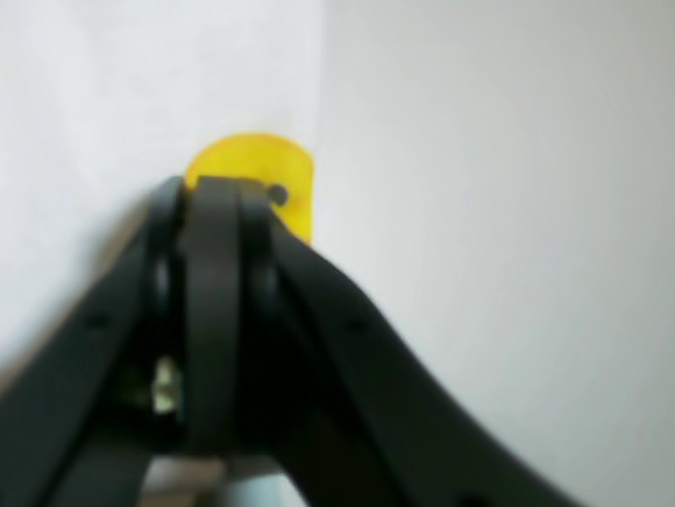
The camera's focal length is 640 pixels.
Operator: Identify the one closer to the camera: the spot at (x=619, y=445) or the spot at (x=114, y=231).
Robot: spot at (x=114, y=231)
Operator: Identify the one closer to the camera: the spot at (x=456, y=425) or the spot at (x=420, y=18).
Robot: spot at (x=456, y=425)
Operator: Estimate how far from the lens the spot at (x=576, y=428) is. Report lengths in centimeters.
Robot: 15.0
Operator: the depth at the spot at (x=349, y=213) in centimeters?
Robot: 13.3
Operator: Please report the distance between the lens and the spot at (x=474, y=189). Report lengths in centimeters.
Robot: 14.5
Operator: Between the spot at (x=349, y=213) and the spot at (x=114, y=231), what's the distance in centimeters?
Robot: 4.7
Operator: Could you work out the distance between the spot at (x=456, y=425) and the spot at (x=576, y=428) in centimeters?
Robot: 9.2
